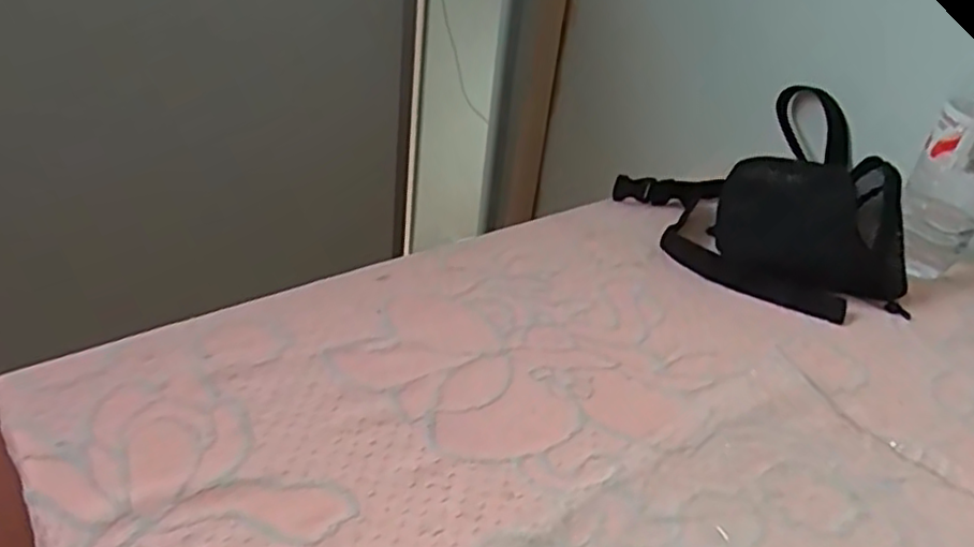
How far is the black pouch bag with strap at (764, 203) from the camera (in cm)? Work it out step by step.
Opposite edges: (611, 197), (900, 197)
True span ≈ 29.5 cm
Apparent span = 900 - 611 = 289 px
Focal length ≈ 720 px
Depth = focal length * true span / apparent span = 720 * 29.5 / 289 = 73.5 cm
